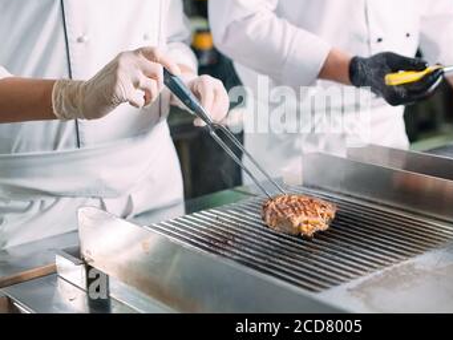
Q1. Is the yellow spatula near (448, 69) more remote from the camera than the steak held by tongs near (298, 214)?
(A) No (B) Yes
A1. (B) Yes

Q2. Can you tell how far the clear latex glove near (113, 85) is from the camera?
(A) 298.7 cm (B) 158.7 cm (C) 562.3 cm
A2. (B) 158.7 cm

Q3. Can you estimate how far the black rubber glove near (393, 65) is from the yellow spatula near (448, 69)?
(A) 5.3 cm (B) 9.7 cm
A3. (B) 9.7 cm

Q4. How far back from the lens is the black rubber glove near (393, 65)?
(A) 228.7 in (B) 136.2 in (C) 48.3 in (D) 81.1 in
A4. (D) 81.1 in

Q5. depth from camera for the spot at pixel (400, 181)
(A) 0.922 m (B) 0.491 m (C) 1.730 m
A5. (C) 1.730 m

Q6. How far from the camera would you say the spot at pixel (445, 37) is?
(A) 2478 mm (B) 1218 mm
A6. (A) 2478 mm

